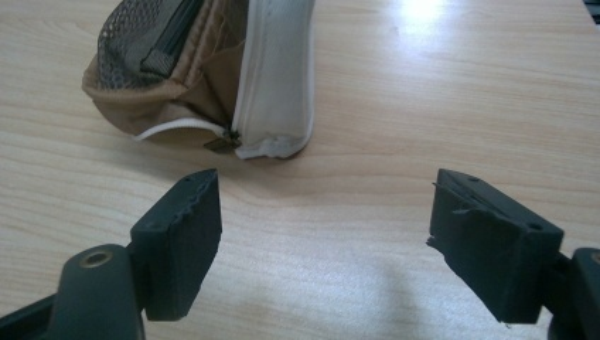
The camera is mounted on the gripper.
The z-distance from the camera to the brown fabric zip pouch at pixel (205, 72) is 130mm.
The distance from the camera to the spot at (128, 214) is 152mm.
The spot at (113, 81) lies at roughly 143mm from the camera.
The spot at (498, 92) is at a depth of 184mm.
